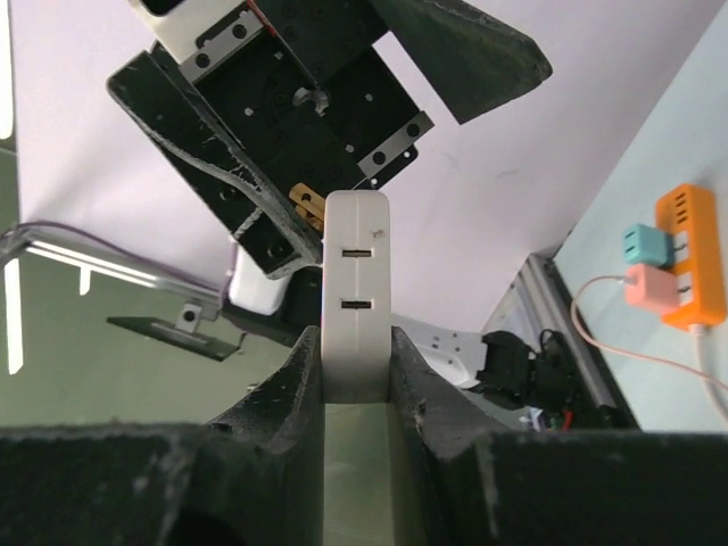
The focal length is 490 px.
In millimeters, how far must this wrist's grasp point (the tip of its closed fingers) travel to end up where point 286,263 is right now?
68

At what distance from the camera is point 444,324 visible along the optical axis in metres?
1.007

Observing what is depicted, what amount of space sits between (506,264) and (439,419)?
2.906 ft

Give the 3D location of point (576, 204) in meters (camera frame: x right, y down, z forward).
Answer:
(0.369, -0.120, 0.852)

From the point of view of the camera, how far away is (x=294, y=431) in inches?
2.72

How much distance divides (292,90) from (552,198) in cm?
72.6

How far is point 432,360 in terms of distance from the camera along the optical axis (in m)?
0.601

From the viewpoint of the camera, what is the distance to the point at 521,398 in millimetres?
618

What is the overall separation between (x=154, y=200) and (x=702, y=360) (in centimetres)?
85.2

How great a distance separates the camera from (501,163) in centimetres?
82.0

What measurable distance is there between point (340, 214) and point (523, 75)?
76 millimetres

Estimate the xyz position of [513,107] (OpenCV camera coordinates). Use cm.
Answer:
(23.5, -26.0, 76.9)

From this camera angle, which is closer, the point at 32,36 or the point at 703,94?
the point at 703,94

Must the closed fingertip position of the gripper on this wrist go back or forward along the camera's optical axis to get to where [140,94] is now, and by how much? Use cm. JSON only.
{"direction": "forward", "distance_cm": 3.5}

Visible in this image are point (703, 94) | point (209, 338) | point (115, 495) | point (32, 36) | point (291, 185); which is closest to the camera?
point (115, 495)

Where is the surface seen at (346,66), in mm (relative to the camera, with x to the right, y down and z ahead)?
(-8, -88, 209)

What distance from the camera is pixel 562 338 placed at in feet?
2.314

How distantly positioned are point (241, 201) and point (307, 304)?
370mm

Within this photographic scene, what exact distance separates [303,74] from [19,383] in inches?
52.98

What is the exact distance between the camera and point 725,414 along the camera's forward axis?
1.425 feet

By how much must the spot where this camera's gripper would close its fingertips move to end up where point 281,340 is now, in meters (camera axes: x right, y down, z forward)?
(-0.095, 0.062, 0.424)

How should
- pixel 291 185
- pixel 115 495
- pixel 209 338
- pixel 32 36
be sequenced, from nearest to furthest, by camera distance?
pixel 115 495
pixel 291 185
pixel 32 36
pixel 209 338

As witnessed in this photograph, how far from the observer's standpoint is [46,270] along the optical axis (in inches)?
40.26

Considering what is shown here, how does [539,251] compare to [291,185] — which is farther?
[539,251]

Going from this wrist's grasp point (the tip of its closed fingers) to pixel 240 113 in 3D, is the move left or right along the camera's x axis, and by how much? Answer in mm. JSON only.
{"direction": "left", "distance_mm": 53}

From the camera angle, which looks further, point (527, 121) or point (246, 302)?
point (527, 121)

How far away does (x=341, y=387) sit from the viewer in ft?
0.376
